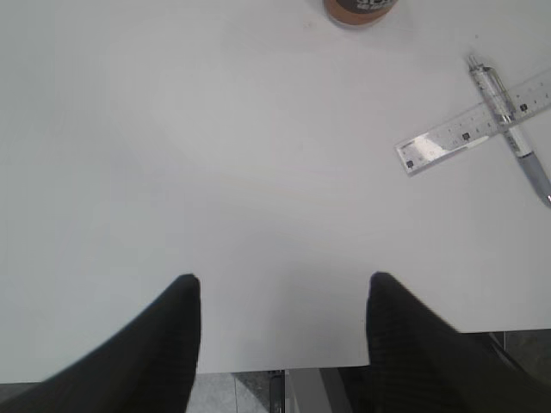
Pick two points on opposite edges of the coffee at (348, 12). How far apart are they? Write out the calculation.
Physical span: about 4.5 cm
Edge pixels: (328, 12), (386, 12)
Apparent span = 386 - 328 = 58 px
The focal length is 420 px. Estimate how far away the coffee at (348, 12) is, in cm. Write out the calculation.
Distance from the camera = focal length * physical span / apparent span = 420 * 4.5 / 58 = 32.6 cm
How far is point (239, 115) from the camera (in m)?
0.349
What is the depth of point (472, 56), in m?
0.353
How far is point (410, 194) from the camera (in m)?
0.358
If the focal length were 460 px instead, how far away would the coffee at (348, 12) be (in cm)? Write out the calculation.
Distance from the camera = focal length * physical span / apparent span = 460 * 4.5 / 58 = 35.7 cm
